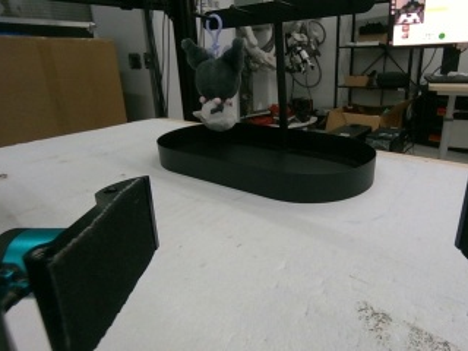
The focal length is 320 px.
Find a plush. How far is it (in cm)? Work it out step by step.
Position in the image: (217, 69)
Opposite edges: (212, 53), (212, 129)
Apparent size = 129 − 53 = 76 px
Actual size ≈ 10.8 cm
Depth = focal length × actual size / apparent size = 320 × 10.8 / 76 = 45.5 cm
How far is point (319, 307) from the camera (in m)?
0.181
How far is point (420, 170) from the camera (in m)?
0.380
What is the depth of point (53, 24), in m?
1.786
